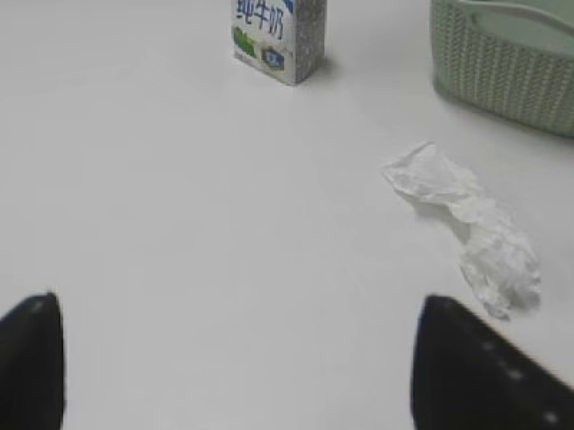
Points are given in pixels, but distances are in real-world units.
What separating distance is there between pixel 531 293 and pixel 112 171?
269 millimetres

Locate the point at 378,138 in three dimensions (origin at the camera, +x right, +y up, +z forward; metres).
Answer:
(0.063, 0.053, 0.493)

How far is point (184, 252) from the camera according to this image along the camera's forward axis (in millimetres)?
429

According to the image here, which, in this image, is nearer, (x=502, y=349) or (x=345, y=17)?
(x=502, y=349)

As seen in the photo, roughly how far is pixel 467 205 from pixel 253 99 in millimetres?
169

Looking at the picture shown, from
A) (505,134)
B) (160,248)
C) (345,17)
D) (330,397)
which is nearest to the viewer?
(330,397)

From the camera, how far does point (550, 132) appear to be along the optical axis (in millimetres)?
497

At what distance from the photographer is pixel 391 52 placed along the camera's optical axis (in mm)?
553

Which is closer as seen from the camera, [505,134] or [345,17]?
[505,134]

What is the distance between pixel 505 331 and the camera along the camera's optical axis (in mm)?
400

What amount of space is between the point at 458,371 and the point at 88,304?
13.13 inches

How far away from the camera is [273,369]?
0.382 metres

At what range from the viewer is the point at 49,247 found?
1.411 feet

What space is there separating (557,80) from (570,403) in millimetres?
397

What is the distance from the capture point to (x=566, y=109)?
0.466 meters

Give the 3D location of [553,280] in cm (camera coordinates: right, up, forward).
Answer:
(14.9, -3.6, 42.2)

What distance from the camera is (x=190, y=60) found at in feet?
1.792

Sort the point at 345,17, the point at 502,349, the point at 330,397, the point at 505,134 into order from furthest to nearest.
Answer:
the point at 345,17 → the point at 505,134 → the point at 330,397 → the point at 502,349

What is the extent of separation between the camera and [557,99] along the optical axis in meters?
0.461

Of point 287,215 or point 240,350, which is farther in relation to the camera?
point 287,215

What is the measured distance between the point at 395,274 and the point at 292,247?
0.204 feet

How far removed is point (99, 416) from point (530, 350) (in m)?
0.226

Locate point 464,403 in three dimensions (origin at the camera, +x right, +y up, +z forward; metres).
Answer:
(0.024, -0.025, 0.101)
